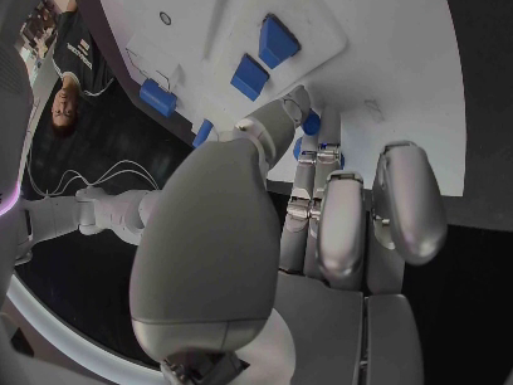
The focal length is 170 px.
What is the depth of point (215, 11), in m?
0.091
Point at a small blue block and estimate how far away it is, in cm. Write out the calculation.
Pixel: (275, 44)
Endpoints: (261, 30), (287, 58)
Size in the image = √((287 - 261)² + (58 - 30)²) = 38 px
Actual size ≈ 1.8 cm
Depth = focal length × actual size / size in the image = 170 × 1.8 / 38 = 8.1 cm
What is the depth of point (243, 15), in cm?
8.3
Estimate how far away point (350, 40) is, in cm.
7.7
